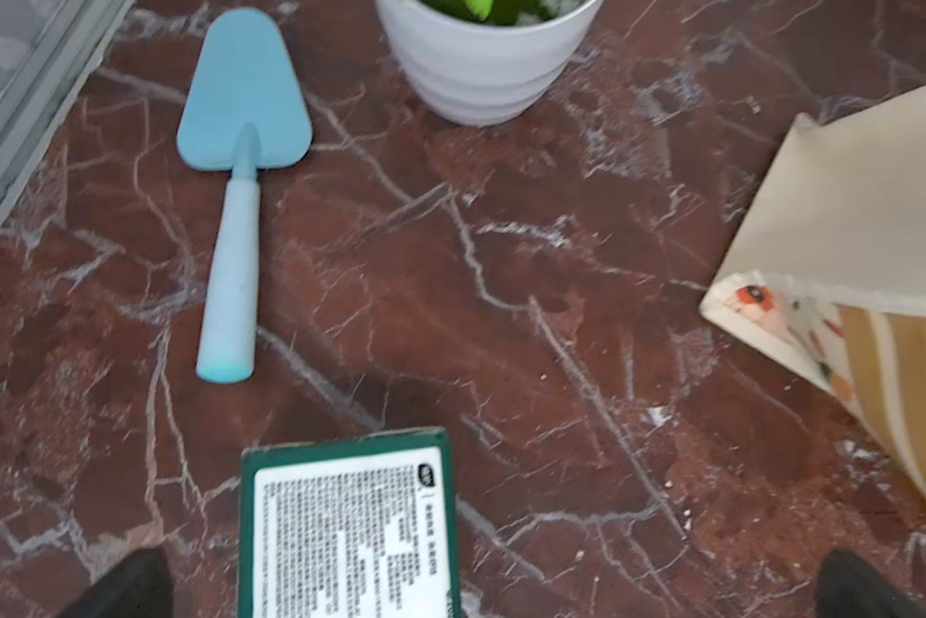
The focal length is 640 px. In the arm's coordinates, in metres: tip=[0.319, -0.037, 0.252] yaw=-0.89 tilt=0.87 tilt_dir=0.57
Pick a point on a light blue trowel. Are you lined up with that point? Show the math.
Light blue trowel: at (248, 129)
Where the gripper would land if lowered straight down: (441, 535)
Error right in the picture ≈ -0.115 m
Error up in the picture ≈ 0.197 m
Picture right, in the arm's axes = (cos(yaw), sin(yaw)) = (cos(-0.89), sin(-0.89)) = (0.629, -0.777)
Picture up, in the arm's axes = (-sin(yaw), cos(yaw)) = (0.777, 0.629)
Move = error right * picture right + error up * picture up = -0.115 * (0.629, -0.777) + 0.197 * (0.777, 0.629) = (0.081, 0.213) m
Target = tip + move = (0.319, -0.037) + (0.081, 0.213) = (0.400, 0.176) m
Distance to move = sqrt(0.081^2 + 0.213^2) = 0.228 m
Lined up (within 0.02 m)? 0.228 >= 0.02, so no
